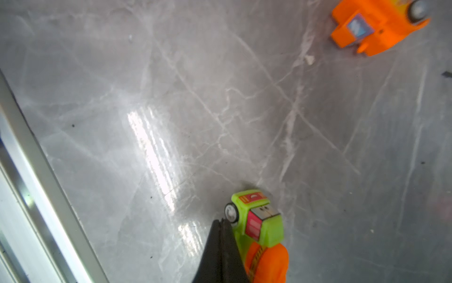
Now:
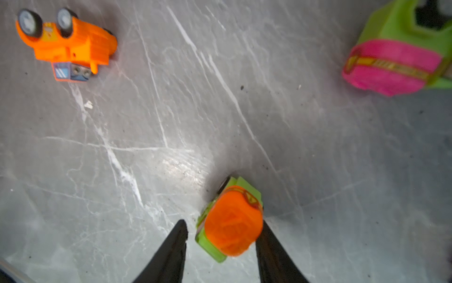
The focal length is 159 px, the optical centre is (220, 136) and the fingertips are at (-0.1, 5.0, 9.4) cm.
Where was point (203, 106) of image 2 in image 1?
[392, 151]
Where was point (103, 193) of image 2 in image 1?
[251, 140]
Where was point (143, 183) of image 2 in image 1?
[298, 163]
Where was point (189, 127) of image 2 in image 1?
[371, 155]
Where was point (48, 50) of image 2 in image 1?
[376, 7]
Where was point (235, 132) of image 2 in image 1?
[395, 187]
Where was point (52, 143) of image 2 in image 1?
[239, 49]
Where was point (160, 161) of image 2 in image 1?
[329, 159]
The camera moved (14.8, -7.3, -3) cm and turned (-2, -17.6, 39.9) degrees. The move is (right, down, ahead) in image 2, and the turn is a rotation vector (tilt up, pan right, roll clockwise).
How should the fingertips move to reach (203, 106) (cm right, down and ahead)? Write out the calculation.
Same point in image 1: (392, 151)
Lens distortion: small
Without the rotation = (392, 151) rotated by (2, 17.6, -39.9) degrees = (498, -49)
Disparity in x = 498 - 203 = 295 px
Pixels from centre = 498 - 220 = 278 px
Depth = (focal length × move right - pixels from centre × move ahead) / disparity = (159 × 14.8 - 278 × (-3)) / 295 = (2353.2 - (-834)) / 295 = 3187.2 / 295 = 10.8 cm
Right of the camera = (x - centre x) × depth / focal length = (203 - 220) × 10.8 / 159 = -1.2 cm
Down from the camera = (y - centre y) × depth / focal length = (106 - 136) × 10.8 / 159 = -2.0 cm
Offset = (right, down, depth) - fingertips = (-1.2, -2.0, 10.8) - (-0.1, 5.0, 9.4) = (-1.1, -7.0, 1.4) cm
Between the fingers? no
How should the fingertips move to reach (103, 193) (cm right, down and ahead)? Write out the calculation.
Same point in image 1: (251, 140)
Lens distortion: small
Without the rotation = (251, 140) rotated by (2, 17.6, -39.9) degrees = (295, 94)
Disparity in x = 295 - 103 = 192 px
Pixels from centre = 295 - 220 = 75 px
Depth = (focal length × move right - pixels from centre × move ahead) / disparity = (159 × 14.8 - 75 × (-3)) / 192 = (2353.2 - (-225)) / 192 = 2578.2 / 192 = 13.4 cm
Right of the camera ≈ -9.9 cm
Down from the camera ≈ 4.5 cm
Offset = (right, down, depth) - fingertips = (-9.9, 4.5, 13.4) - (-0.1, 5.0, 9.4) = (-9.8, -0.5, 4.0) cm
Between the fingers? no
